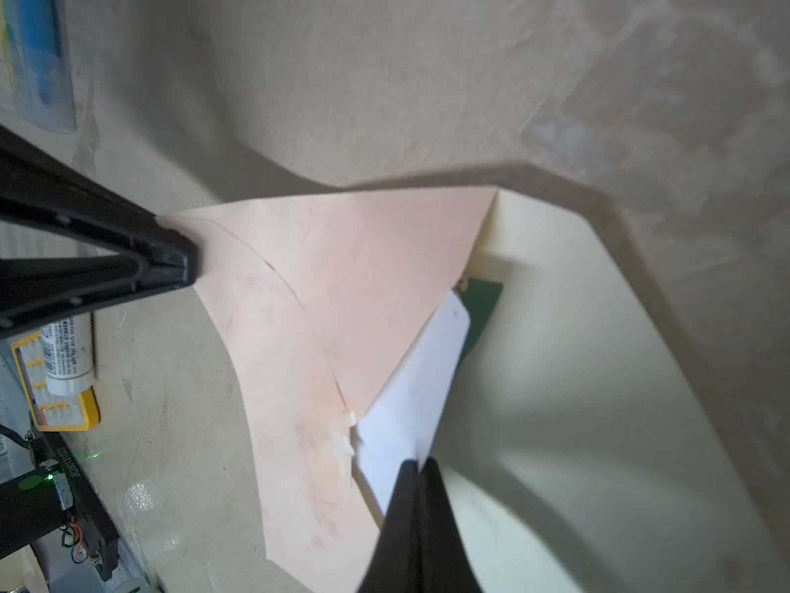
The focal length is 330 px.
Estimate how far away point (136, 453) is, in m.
0.25
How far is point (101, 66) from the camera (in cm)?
17.1
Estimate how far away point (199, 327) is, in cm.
16.5
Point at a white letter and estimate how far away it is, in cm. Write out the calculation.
Position in the image: (412, 396)
Edge pixels: (387, 381), (440, 418)
Size in the image = √((440 − 387)² + (418 − 381)²) = 65 px
Physical size ≈ 1.8 cm
Distance = focal length × physical size ÷ size in the image = 330 × 1.8 ÷ 65 = 9.1 cm
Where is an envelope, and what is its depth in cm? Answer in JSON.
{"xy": [340, 268], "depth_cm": 10.1}
